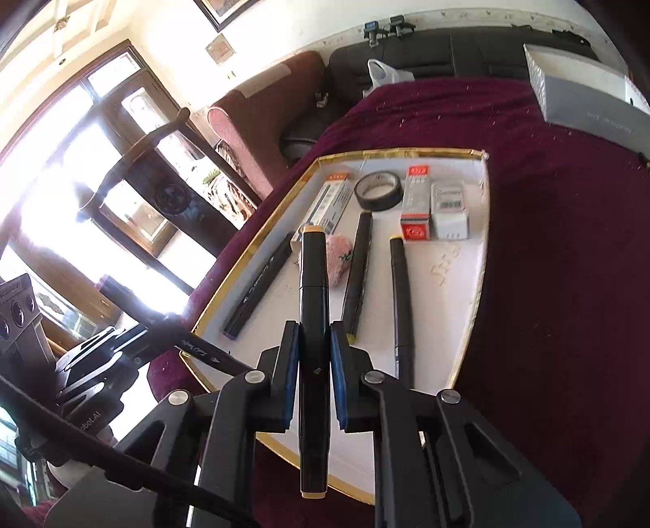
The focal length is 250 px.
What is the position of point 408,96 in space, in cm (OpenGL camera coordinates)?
(21.5, 38.2, -43.2)

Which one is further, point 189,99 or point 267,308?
point 189,99

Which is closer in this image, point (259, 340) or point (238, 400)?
point (238, 400)

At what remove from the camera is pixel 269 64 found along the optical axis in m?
1.562

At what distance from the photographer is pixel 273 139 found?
4.139 ft

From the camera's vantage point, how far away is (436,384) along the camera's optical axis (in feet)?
0.472

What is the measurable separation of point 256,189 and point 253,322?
1.383 meters

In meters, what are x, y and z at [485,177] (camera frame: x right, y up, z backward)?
(0.159, 0.083, -0.179)

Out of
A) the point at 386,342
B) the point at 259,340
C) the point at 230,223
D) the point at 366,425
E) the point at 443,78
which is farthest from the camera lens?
the point at 230,223

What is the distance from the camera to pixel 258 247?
0.276 meters

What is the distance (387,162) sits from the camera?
0.274 metres

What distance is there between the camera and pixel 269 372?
0.082m

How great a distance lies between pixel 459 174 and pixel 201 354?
11.73 inches

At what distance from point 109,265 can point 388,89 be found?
301.2cm

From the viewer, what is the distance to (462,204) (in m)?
0.179

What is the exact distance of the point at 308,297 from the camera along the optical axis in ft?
0.395

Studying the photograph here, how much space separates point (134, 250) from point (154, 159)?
9.78 inches
